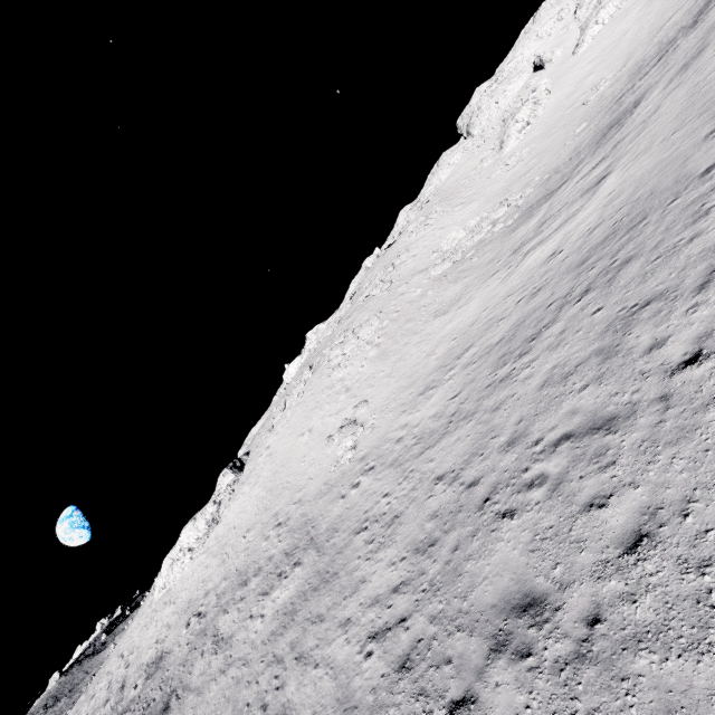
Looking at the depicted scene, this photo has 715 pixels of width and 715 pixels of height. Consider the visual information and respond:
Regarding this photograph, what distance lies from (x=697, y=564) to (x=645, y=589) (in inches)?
31.2

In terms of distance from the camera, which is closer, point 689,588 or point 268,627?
point 689,588

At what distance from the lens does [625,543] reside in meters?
5.95

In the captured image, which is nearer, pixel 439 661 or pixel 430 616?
pixel 439 661

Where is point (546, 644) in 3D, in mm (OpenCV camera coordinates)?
(3128, 4734, 5906)

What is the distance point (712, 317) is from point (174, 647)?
99.9ft

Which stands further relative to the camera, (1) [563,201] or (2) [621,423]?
(1) [563,201]

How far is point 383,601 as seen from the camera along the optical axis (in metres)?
10.5

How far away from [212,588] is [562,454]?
84.3 feet

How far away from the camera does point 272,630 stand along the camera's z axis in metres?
15.0

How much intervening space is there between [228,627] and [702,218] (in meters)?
25.6

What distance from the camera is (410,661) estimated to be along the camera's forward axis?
8.10 metres

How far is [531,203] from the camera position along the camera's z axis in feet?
89.0

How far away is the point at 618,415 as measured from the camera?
789 centimetres

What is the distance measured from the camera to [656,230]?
1155 cm

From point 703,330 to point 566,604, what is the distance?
20.5 feet

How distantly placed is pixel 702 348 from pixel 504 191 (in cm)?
3274

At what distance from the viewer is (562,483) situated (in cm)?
789

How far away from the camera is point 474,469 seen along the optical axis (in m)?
11.2

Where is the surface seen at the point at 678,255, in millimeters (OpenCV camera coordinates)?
(8872, -2824, 9875)

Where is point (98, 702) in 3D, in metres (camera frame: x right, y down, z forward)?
(-20.30, 27.05, 28.06)

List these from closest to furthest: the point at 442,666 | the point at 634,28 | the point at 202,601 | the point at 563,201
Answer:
the point at 442,666 < the point at 563,201 < the point at 202,601 < the point at 634,28

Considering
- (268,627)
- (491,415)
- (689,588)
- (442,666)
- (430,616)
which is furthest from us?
(268,627)
